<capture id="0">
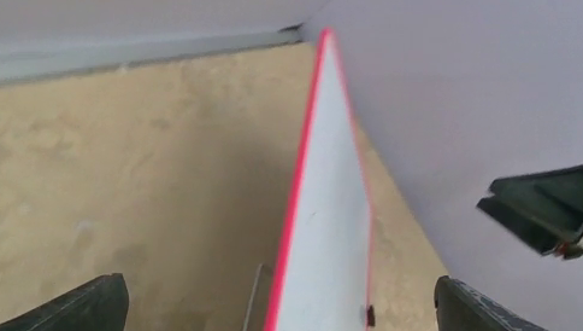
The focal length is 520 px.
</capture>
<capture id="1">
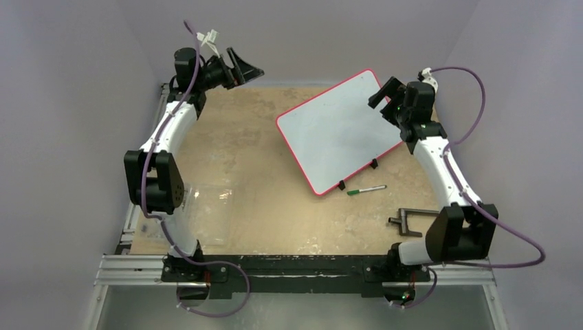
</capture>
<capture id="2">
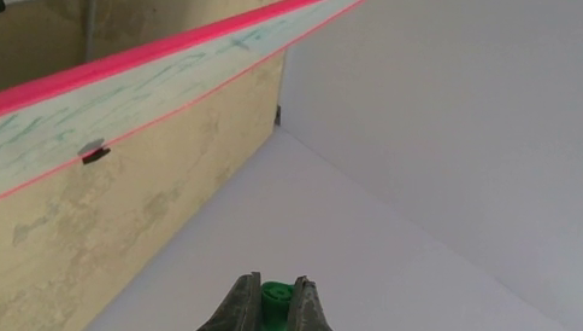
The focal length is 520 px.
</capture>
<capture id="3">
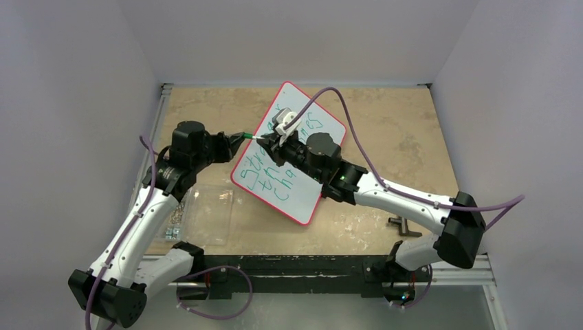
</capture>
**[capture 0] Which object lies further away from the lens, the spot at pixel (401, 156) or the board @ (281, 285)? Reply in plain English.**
the spot at pixel (401, 156)

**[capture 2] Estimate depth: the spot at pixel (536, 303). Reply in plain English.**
The spot at pixel (536, 303) sits about 904 millimetres away.

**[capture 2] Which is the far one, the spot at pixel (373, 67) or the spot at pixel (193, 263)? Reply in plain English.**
The spot at pixel (193, 263) is the more distant one.

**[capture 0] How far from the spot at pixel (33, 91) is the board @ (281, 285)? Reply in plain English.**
roughly 313 millimetres

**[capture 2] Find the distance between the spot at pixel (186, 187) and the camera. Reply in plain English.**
Close to 822 millimetres.

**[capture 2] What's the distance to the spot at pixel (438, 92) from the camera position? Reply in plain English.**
Around 724 millimetres.

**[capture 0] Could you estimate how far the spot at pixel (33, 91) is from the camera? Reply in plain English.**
It's roughly 480 millimetres from the lens.

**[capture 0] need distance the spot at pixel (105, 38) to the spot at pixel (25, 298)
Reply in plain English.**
roughly 293 millimetres

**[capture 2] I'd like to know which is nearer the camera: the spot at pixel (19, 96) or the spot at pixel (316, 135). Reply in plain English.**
The spot at pixel (19, 96) is closest.

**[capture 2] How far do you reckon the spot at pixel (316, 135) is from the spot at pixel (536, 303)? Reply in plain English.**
I get 506 millimetres.

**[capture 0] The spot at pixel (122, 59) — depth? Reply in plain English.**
Maybe 579 millimetres.

